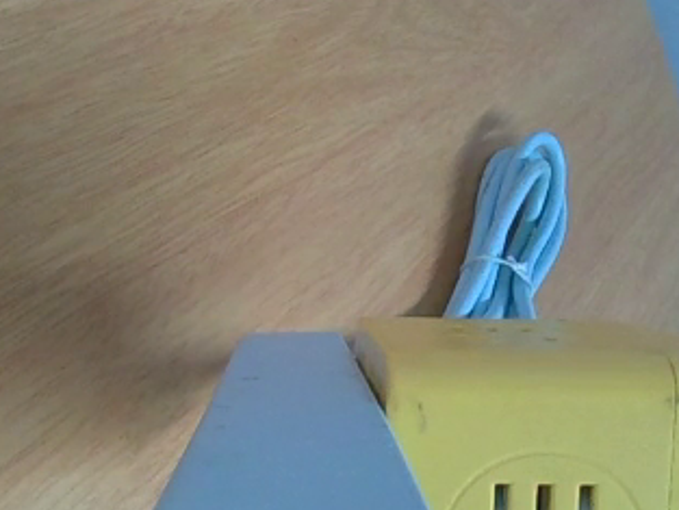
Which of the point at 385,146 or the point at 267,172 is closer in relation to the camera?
the point at 267,172

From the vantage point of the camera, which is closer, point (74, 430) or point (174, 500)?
point (174, 500)

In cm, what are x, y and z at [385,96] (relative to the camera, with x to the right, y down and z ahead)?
(1.8, -6.4, 35.4)

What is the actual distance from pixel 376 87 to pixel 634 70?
297 millimetres

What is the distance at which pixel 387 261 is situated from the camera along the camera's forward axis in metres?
0.333

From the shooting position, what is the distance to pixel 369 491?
83mm

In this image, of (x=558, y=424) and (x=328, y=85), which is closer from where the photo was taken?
(x=558, y=424)

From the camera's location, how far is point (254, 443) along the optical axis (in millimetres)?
99

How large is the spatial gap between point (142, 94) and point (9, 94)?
0.147ft

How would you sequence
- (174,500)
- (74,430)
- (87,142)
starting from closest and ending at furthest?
(174,500) → (74,430) → (87,142)

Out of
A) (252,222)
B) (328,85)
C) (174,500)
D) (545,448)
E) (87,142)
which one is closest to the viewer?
(174,500)

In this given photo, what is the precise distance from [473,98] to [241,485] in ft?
1.137

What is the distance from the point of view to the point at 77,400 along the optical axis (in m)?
0.218

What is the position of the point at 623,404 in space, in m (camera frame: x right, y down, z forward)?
(0.041, 0.022, 0.126)

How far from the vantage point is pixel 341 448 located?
0.097 meters

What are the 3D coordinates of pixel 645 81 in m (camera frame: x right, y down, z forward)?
(0.204, -0.116, 0.593)

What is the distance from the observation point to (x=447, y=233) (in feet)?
1.213

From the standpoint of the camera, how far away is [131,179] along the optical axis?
0.810ft

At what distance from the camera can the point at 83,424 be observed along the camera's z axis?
218mm

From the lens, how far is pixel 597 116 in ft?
1.703

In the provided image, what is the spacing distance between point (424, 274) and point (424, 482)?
22.8 cm

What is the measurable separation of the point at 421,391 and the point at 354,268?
0.193m

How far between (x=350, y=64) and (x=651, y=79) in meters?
0.341
